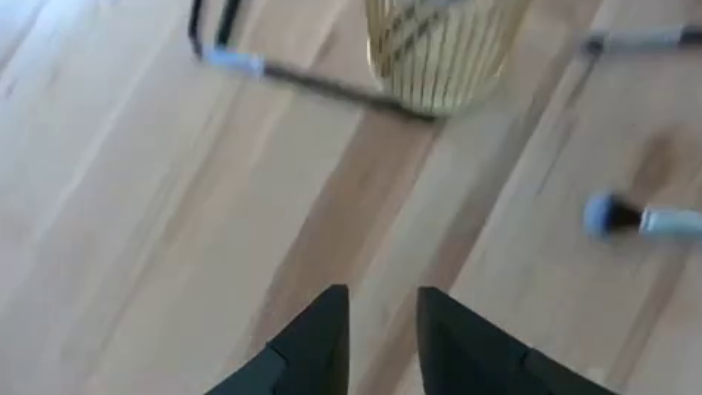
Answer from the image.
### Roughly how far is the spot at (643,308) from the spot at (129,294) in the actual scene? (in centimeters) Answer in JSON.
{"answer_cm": 27.2}

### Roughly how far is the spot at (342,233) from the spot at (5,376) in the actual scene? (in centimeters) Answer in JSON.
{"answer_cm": 20.8}

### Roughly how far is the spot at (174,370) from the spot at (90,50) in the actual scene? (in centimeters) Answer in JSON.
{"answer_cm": 19.8}

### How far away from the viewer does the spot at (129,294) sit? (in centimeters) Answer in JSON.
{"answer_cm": 26.2}

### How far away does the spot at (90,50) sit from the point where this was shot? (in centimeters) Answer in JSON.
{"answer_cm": 29.4}

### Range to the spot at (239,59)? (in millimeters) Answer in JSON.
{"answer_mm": 281}

